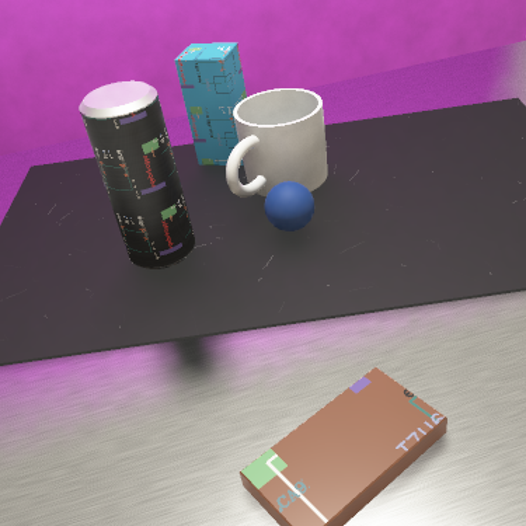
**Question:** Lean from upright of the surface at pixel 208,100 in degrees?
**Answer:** 0 degrees

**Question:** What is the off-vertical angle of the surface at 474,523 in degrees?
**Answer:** 90 degrees

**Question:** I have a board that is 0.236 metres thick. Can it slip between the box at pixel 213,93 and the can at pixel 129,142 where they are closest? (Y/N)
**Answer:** N

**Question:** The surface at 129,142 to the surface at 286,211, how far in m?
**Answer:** 0.128 metres

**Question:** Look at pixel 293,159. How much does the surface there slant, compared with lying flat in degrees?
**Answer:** 89 degrees

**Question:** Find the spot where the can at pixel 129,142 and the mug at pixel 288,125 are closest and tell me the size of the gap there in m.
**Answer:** 0.038 metres

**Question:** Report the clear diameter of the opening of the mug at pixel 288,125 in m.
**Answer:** 0.070 metres

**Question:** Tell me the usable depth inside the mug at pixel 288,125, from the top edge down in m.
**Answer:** 0.060 metres

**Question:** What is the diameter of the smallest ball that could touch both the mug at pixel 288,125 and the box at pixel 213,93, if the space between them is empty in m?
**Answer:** 0.013 metres

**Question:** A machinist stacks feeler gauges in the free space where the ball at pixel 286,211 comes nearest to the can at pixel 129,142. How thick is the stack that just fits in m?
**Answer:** 0.059 metres

